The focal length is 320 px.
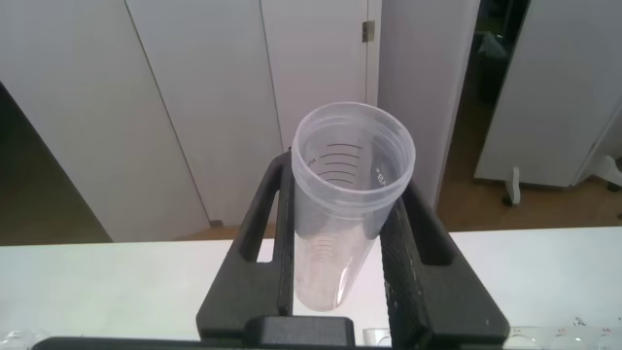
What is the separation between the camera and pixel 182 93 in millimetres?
1078

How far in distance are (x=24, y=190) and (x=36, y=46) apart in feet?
4.89

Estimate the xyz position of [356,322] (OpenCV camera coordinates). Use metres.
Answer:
(0.054, 0.164, 0.359)

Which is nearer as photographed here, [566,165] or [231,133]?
[231,133]

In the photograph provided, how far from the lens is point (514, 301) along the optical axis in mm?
365

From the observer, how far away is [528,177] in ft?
4.66

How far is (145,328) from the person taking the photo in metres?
0.37

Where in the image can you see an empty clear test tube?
(347,194)

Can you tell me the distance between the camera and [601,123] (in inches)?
46.88

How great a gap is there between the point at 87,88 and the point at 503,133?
156.9 cm

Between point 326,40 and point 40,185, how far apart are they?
2110 millimetres

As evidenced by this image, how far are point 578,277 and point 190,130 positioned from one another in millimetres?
1141

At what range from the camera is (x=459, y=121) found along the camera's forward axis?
1.95 metres

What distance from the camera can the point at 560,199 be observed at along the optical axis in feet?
4.62

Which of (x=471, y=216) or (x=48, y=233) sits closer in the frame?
(x=471, y=216)

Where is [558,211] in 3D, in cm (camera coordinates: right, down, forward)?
(108.9, 14.4, 136.0)

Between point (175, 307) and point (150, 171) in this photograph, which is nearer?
point (175, 307)

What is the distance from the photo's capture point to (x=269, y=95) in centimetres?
107.5
